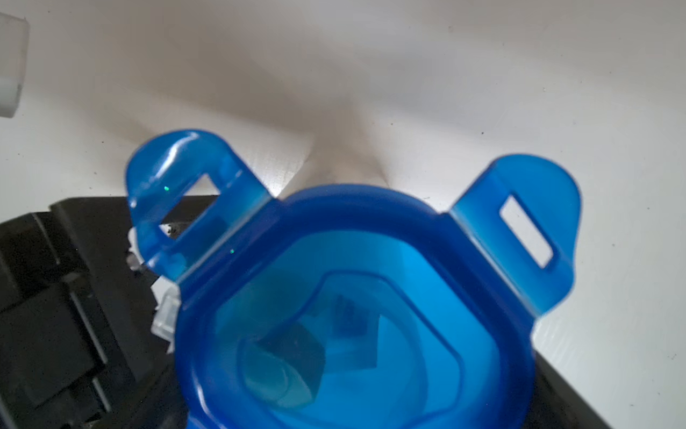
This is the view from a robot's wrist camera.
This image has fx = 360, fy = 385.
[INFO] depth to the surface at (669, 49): 197 mm
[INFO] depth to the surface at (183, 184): 83 mm
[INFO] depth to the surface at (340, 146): 226 mm
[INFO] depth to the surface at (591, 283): 249 mm
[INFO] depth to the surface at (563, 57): 202 mm
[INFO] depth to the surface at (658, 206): 229 mm
